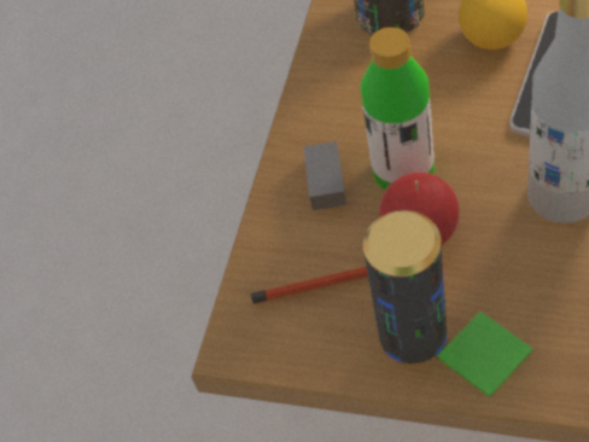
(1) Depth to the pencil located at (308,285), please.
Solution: 0.861 m
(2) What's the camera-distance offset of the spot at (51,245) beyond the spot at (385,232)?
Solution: 1.151 m
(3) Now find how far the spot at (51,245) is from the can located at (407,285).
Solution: 1.257 m
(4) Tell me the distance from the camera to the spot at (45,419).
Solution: 1.681 m
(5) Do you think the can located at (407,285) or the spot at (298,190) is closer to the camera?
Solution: the can located at (407,285)
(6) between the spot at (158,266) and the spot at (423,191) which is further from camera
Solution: the spot at (158,266)
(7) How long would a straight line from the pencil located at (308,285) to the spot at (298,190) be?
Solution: 0.104 m
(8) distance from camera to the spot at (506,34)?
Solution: 0.955 m
